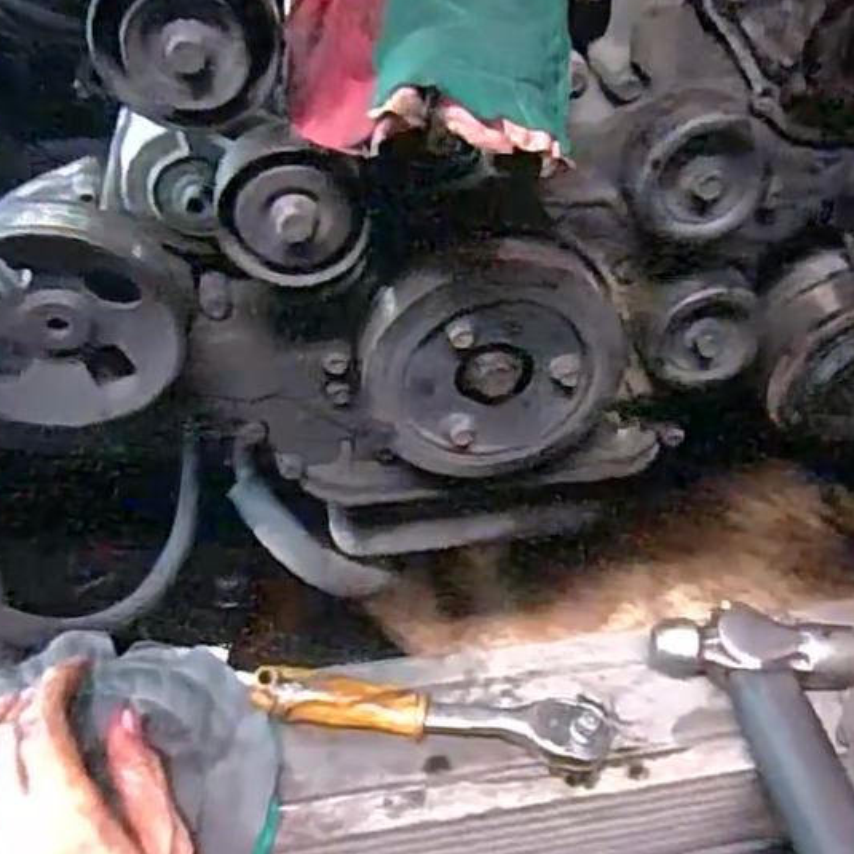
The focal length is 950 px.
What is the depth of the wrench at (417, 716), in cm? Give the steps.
Opposite edges: (252, 675), (614, 744)
Physical size parallel to the image plane: about 18.5 cm
Size in pixels = sqrt((614 - 252)^2 + (744 - 675)^2) = 369 px
Depth = focal length * physical size / size in pixels = 950 * 18.5 / 369 = 47.6 cm
